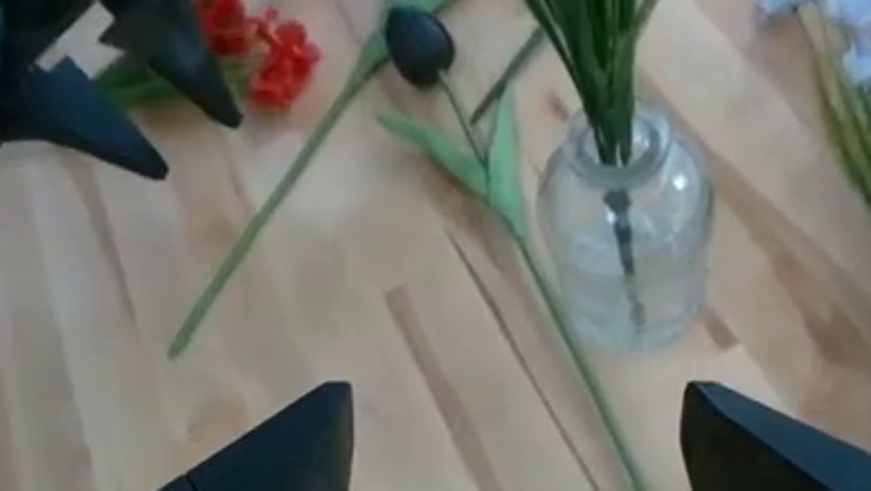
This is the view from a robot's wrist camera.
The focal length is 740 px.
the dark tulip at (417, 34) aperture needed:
3.3 centimetres.
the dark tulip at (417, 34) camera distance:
39.4 centimetres.
